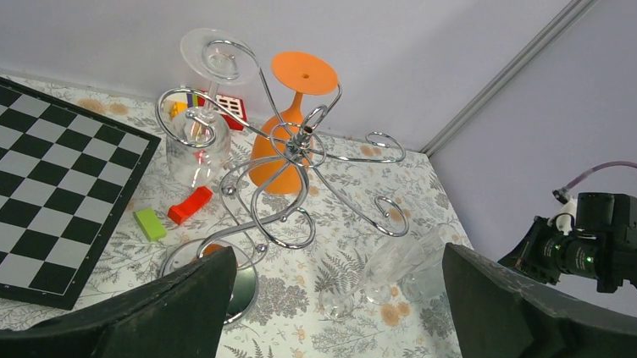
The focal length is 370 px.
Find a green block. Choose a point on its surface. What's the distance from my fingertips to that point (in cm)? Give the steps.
Where the fingertips would meet: at (340, 253), depth ≈ 14.9 cm
Green block: at (155, 232), depth ≈ 54.3 cm
Ahead = object depth − fingertip depth = 54.3 − 14.9 = 39.4 cm
Right of the fingertips ≈ -28.3 cm
Down from the fingertips ≈ 1.9 cm
Distance = √(ahead² + right² + down²) = √(39.4² + (-28.3)² + 1.9²) = 48.5 cm
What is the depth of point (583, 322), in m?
0.067
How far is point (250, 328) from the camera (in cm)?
54.9
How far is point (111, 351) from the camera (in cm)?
6.9
